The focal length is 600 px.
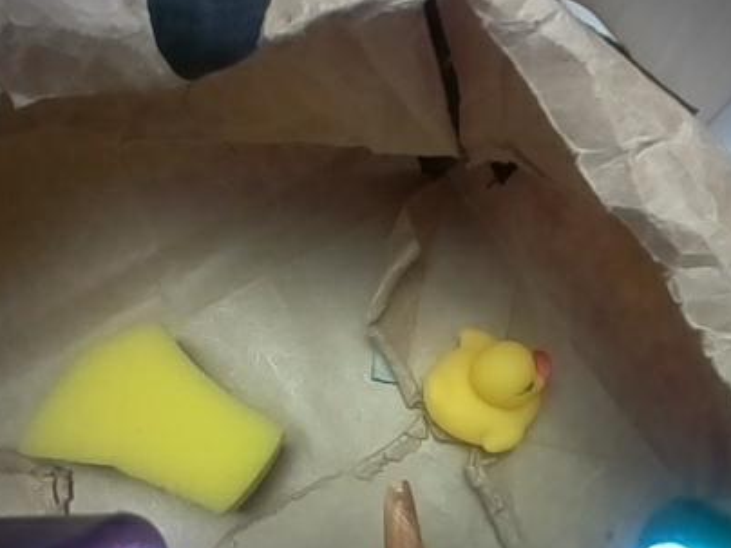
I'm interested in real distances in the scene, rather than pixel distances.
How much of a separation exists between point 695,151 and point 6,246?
0.17m

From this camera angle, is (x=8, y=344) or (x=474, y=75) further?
(x=8, y=344)

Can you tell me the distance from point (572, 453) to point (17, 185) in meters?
0.17

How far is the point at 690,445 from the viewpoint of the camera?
169 millimetres

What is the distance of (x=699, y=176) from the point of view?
0.08 metres

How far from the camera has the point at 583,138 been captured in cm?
8.6

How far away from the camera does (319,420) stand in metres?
0.17

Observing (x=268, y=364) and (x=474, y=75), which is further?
(x=268, y=364)

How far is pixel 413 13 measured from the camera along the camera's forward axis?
88 millimetres

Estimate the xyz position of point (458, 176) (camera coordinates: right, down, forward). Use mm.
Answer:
(30, -31, 195)

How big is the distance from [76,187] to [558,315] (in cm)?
14.5

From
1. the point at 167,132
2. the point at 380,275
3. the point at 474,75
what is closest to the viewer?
the point at 474,75

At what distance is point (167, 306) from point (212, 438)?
0.161 feet

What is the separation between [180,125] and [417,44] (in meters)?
0.06

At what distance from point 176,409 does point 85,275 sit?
0.06m

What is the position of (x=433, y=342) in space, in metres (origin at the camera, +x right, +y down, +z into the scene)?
(0.021, 0.021, 0.181)

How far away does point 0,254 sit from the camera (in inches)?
6.45

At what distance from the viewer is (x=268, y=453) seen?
14.8 centimetres

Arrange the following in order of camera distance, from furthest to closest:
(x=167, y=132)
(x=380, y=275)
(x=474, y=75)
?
(x=380, y=275) → (x=167, y=132) → (x=474, y=75)

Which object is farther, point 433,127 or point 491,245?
point 491,245

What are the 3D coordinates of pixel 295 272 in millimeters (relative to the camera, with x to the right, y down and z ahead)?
(-22, -1, 187)

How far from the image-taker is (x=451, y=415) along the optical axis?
16.1 centimetres

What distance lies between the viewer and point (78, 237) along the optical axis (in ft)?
0.57
